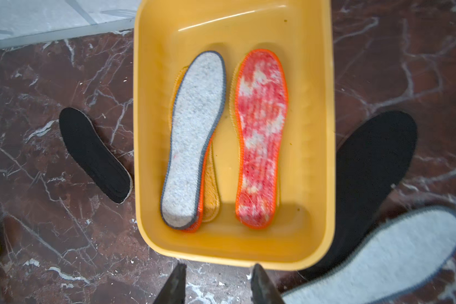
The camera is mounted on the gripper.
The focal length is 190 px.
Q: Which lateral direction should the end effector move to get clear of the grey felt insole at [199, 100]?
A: right
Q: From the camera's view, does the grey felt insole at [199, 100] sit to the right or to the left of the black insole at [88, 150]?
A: right
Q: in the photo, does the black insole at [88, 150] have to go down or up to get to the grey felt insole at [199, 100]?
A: up
